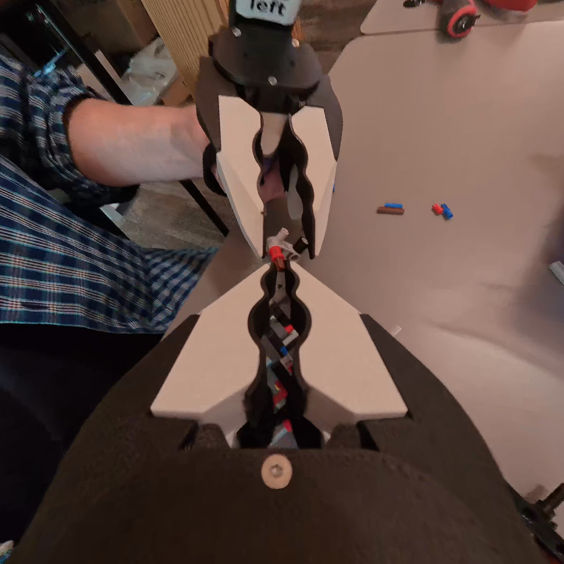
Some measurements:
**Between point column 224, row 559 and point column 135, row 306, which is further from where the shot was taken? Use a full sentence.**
Between point column 224, row 559 and point column 135, row 306, the one that lies farther from the camera is point column 135, row 306.

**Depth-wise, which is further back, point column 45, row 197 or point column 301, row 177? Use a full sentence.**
Of point column 45, row 197 and point column 301, row 177, the camera is farther from point column 45, row 197.

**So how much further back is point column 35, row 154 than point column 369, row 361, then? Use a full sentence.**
Point column 35, row 154 is farther from the camera than point column 369, row 361 by 22.1 cm.

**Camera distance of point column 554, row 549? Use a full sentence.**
From where the picture was taken, point column 554, row 549 is about 12.2 cm away.

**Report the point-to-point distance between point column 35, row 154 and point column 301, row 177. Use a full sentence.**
The vector from point column 35, row 154 to point column 301, row 177 has a length of 32.7 cm.

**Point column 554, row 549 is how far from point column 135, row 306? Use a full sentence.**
A straight line from point column 135, row 306 to point column 554, row 549 would be 38.2 cm long.

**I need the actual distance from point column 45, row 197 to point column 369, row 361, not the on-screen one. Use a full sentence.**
The distance of point column 45, row 197 from point column 369, row 361 is about 34.3 cm.

